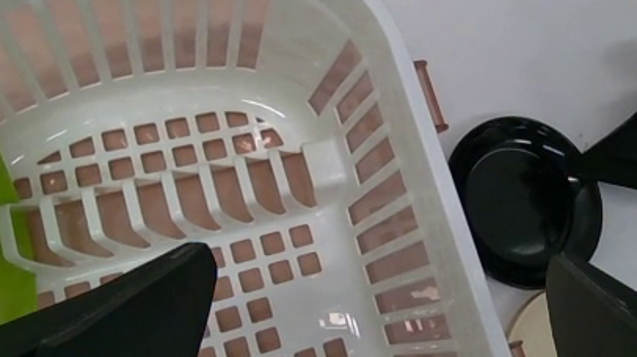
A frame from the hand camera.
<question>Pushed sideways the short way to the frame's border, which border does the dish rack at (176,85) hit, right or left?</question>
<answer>left</answer>
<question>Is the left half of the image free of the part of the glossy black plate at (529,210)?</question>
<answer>yes</answer>
